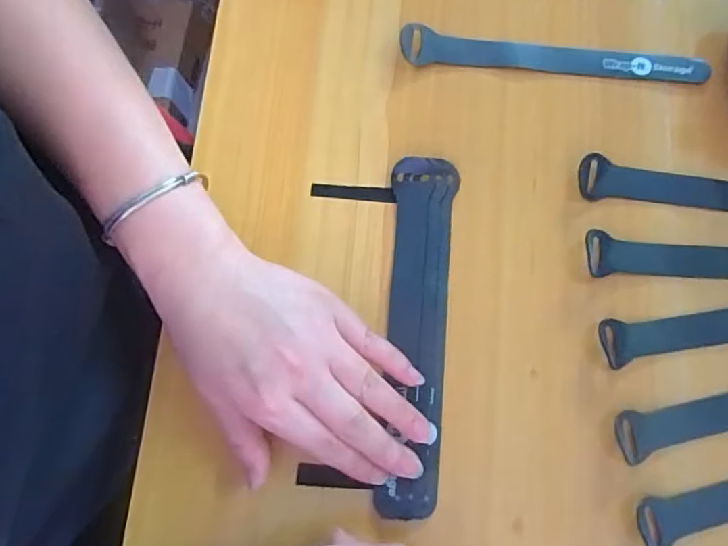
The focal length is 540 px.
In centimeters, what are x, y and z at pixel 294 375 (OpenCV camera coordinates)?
(-3.2, 4.8, 26.2)

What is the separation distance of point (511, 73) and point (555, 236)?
111mm

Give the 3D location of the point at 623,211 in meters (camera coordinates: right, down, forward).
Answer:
(0.159, -0.038, 0.319)

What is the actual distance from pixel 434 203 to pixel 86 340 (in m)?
0.200

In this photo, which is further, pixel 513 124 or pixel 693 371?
pixel 513 124

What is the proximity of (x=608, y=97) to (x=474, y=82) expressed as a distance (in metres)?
0.089

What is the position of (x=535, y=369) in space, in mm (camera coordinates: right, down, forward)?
(97, 54, 301)

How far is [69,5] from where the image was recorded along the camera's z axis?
28.6 cm

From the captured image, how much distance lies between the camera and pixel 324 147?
1.113 ft

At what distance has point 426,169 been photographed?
324 mm

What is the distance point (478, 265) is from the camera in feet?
1.036

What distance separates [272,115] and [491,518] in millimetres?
268

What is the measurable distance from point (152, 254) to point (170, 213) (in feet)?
0.072

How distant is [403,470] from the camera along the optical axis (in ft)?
0.941

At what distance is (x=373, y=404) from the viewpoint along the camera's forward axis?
0.282 meters

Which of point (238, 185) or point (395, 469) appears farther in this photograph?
point (238, 185)

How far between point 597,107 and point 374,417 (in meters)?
0.239

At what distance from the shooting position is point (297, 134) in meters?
0.342

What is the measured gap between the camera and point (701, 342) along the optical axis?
302 mm

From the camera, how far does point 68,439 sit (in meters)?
0.285

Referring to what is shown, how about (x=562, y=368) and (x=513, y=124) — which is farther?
(x=513, y=124)
